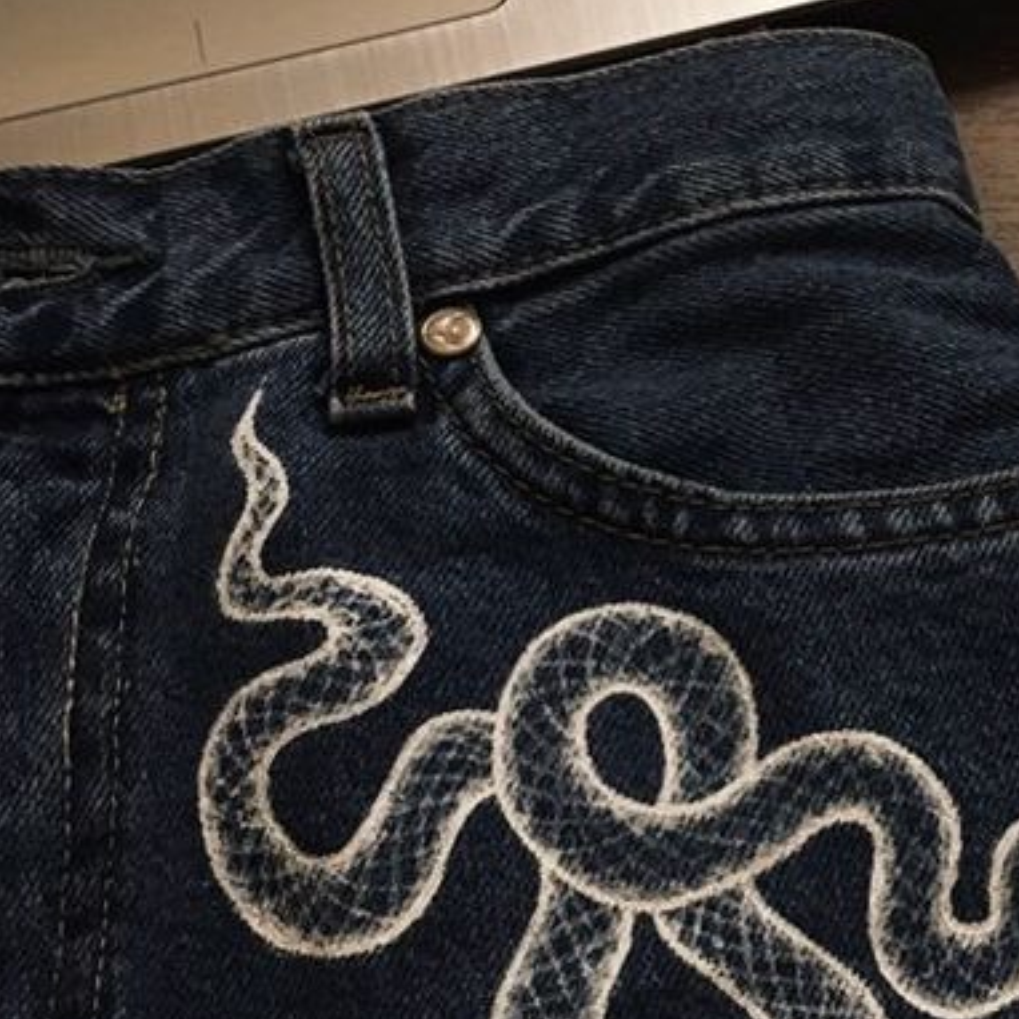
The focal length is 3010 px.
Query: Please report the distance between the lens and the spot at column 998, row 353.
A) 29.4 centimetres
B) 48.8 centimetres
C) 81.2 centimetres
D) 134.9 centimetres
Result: B
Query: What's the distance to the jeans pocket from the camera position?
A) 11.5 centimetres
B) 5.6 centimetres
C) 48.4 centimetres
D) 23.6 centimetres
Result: C
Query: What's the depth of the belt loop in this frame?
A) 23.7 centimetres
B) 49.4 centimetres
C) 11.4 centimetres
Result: B
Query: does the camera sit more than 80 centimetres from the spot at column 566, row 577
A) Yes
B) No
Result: B
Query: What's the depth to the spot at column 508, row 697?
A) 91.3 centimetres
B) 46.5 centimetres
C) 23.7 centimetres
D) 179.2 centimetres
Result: B
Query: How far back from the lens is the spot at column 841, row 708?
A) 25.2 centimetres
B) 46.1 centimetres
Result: B
